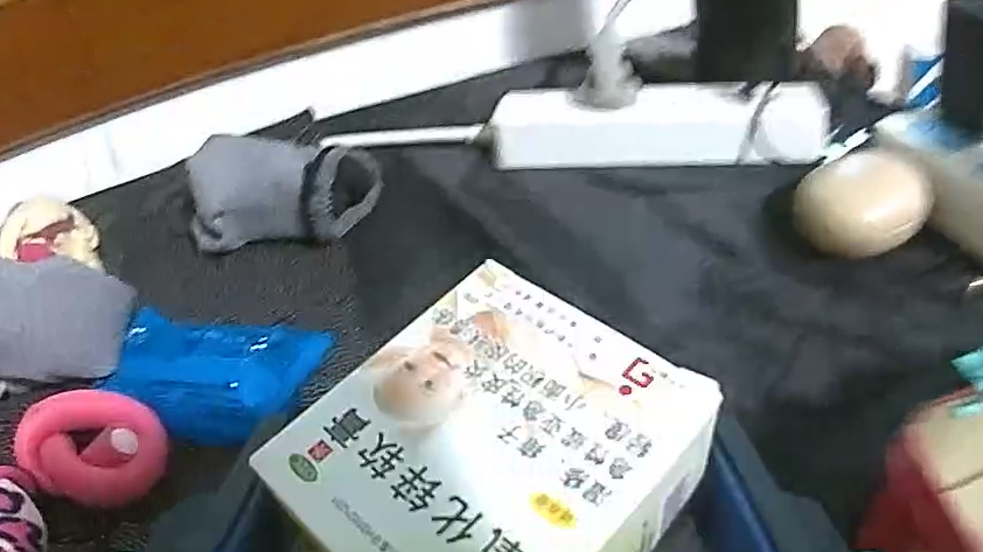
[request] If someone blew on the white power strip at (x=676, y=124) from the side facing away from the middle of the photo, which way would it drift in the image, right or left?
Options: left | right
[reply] left
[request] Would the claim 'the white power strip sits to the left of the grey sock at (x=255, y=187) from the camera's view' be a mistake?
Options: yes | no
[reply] yes
